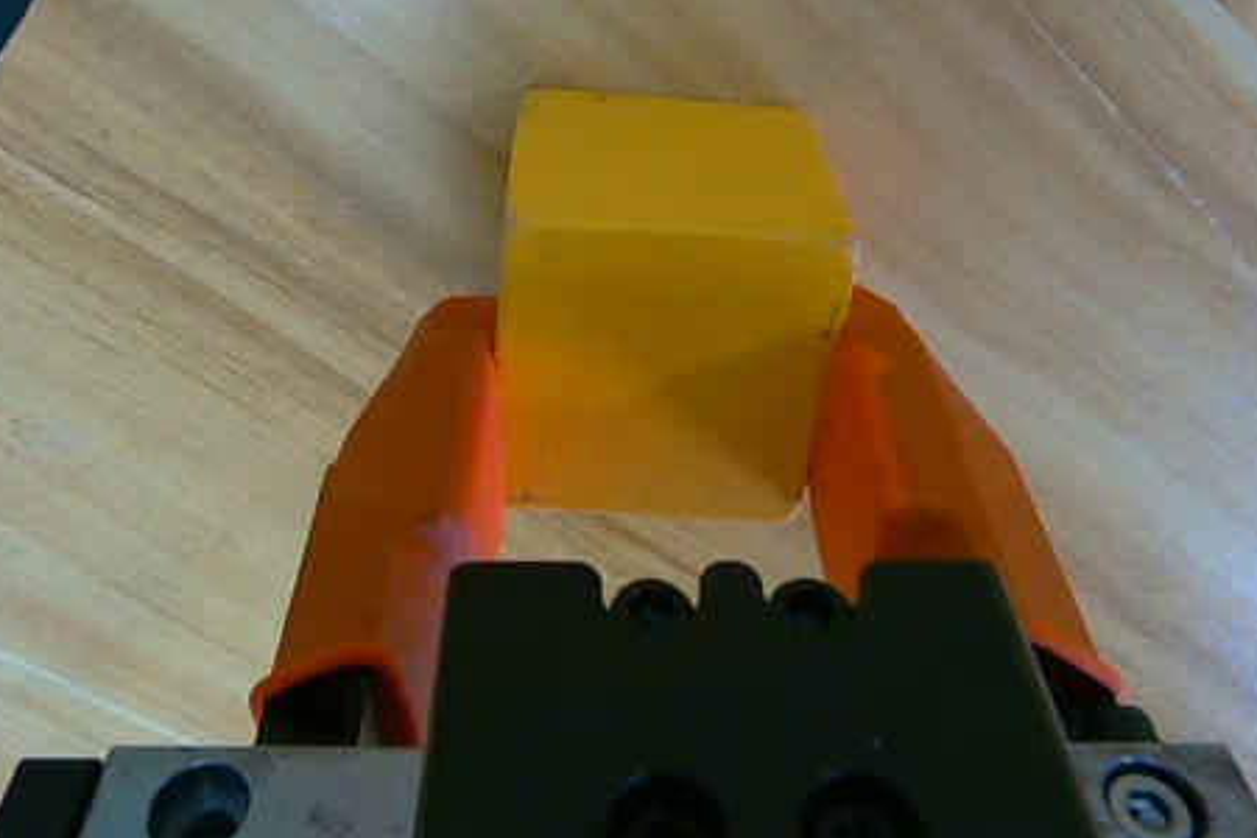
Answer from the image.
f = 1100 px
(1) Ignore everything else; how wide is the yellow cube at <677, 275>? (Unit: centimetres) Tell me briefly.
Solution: Somewhere near 3.9 centimetres.
